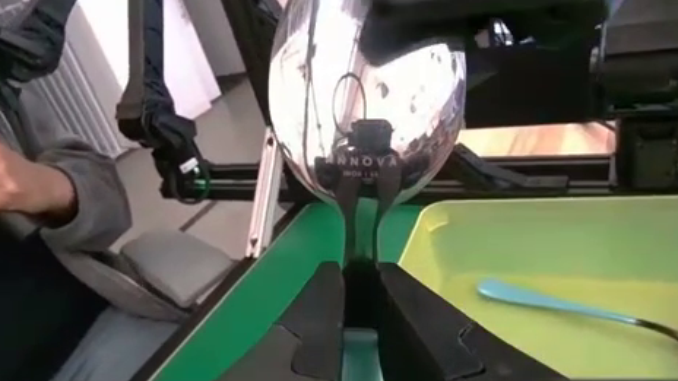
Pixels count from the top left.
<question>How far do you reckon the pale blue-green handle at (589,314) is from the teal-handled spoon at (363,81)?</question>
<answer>~31.0cm.</answer>
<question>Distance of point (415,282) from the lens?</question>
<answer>~9.5cm.</answer>
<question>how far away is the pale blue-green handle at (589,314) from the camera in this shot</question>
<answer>~32.9cm.</answer>
